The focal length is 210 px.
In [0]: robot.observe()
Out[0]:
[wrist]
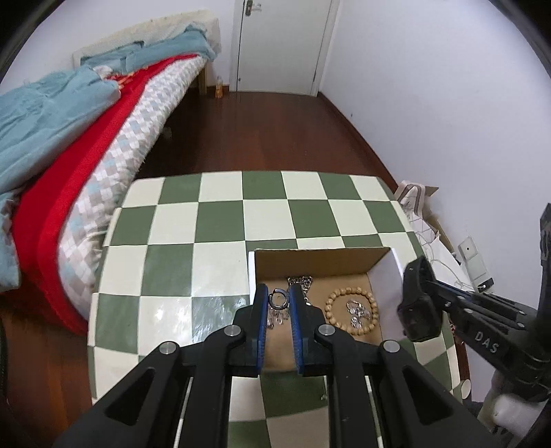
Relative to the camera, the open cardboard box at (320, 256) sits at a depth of 24.1cm.
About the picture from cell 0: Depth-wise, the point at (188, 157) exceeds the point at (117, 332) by 89.8cm.
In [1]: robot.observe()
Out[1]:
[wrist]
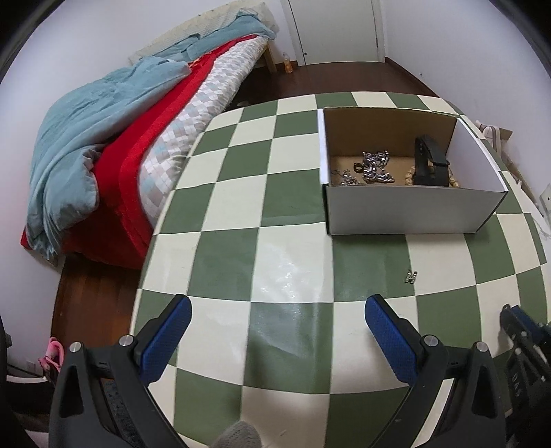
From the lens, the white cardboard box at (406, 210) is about 15.2cm away.
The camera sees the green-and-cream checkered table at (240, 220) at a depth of 24.0cm.
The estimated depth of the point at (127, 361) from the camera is 5.1cm.
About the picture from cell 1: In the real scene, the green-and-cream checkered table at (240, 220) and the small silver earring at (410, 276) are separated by 18.9cm, point to point.
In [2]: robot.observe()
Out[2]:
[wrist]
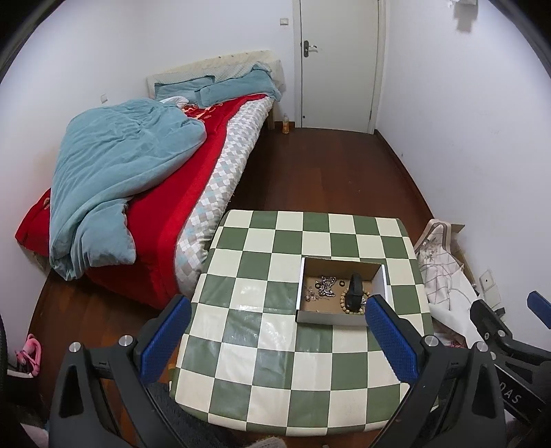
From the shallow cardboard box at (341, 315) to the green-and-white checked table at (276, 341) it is 14.3cm.
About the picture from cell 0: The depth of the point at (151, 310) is 22.6cm.
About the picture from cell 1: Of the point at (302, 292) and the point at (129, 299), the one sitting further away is the point at (129, 299).
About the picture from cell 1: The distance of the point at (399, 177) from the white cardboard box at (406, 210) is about 8.8cm.
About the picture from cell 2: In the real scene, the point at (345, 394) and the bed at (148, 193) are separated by 82.0cm, point to point.
